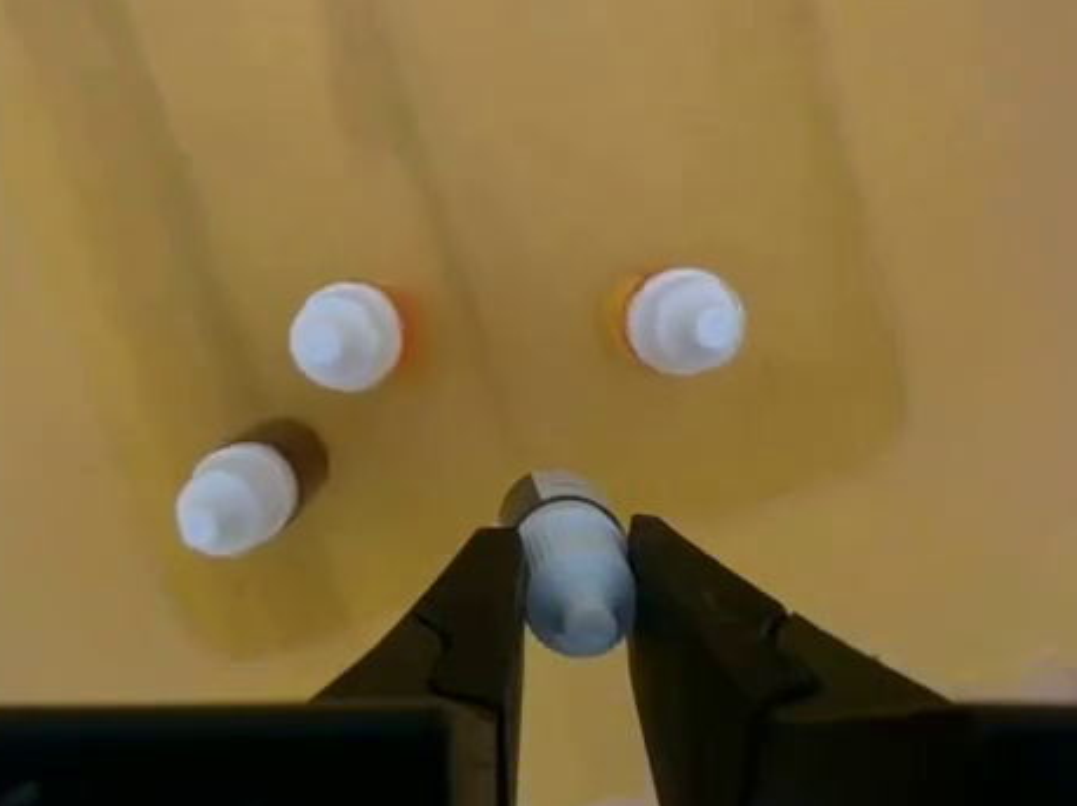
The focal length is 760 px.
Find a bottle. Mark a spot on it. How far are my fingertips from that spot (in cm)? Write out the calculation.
Where the fingertips would meet: at (572, 546), depth ~ 10.9 cm
Bottle: at (255, 480), depth ~ 12.4 cm
Ahead = object depth - fingertip depth = 12.4 - 10.9 = 1.5 cm
Right of the fingertips ~ -5.1 cm
Down from the fingertips ~ -0.8 cm
Straight-line distance = sqrt(ahead**2 + right**2 + down**2) = sqrt(1.5**2 + (-5.1)**2 + (-0.8)**2) = 5.4 cm
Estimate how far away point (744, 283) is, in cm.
15.5
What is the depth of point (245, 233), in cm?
15.3
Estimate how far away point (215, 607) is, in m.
0.165
